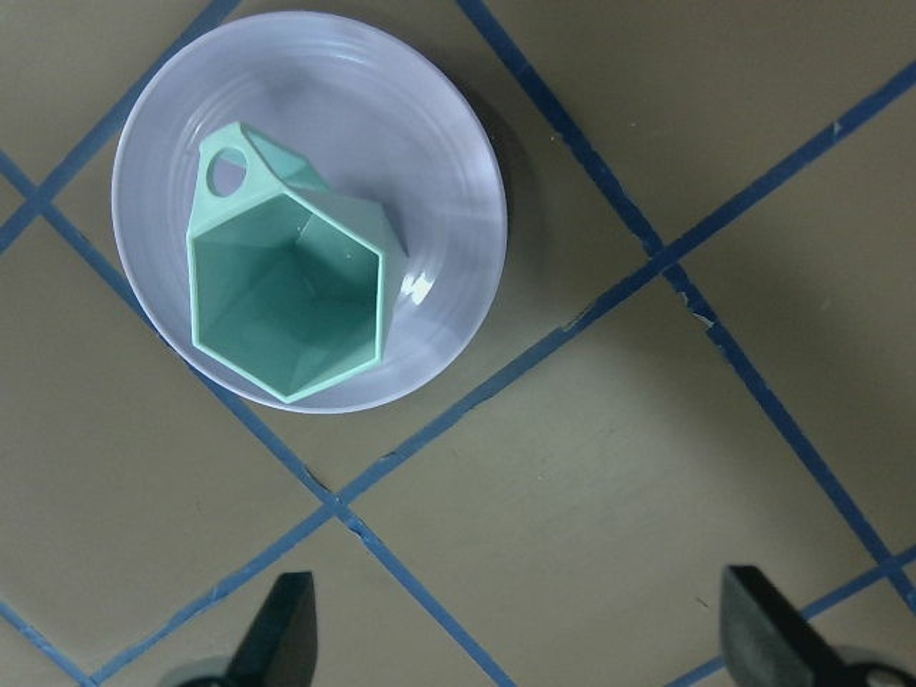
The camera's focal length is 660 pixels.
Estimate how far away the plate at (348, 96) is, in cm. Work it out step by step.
Real size ≈ 20.0 cm
Edge pixels: (218, 28), (401, 396)
Apparent size = sqrt((401 - 218)^2 + (396 - 28)^2) = 411 px
Distance = focal length * real size / apparent size = 660 * 20.0 / 411 = 32.1 cm
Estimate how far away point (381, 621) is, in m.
0.437
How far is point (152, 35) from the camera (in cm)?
33.4
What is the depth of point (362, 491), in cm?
40.8
